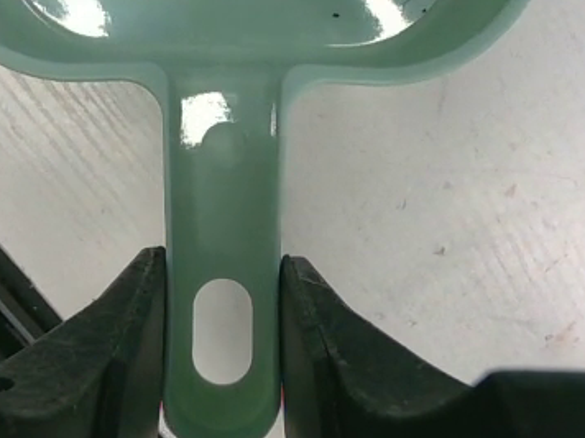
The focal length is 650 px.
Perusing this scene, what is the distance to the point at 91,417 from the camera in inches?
2.48

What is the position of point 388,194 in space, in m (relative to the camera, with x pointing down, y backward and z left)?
(-0.007, -0.193, -0.028)

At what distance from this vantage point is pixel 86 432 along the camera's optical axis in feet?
0.198

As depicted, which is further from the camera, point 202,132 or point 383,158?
point 383,158

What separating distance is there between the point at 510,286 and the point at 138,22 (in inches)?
5.37

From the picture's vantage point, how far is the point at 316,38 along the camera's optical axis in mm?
170

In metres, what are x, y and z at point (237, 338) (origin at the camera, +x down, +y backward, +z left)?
(0.036, -0.194, 0.017)

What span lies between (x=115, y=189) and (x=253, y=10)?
0.064 m

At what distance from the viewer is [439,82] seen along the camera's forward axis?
0.184m

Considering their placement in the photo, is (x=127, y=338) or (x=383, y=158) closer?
(x=127, y=338)

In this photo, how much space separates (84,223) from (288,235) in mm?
60

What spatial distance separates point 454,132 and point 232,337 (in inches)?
3.47

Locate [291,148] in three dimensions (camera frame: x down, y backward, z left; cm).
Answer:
(-2.0, -18.5, 0.0)

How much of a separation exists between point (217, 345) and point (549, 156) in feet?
0.369

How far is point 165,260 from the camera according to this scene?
136 mm

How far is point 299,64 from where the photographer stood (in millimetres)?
132

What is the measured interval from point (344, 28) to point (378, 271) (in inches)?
2.91

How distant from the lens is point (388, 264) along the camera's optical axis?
20.0cm

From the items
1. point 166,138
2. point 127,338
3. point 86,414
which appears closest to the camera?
point 86,414

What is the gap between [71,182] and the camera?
7.10 inches

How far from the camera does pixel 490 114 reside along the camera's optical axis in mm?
188

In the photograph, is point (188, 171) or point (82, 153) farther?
point (82, 153)

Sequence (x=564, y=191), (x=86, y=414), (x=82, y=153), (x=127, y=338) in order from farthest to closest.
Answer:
(x=564, y=191), (x=82, y=153), (x=127, y=338), (x=86, y=414)
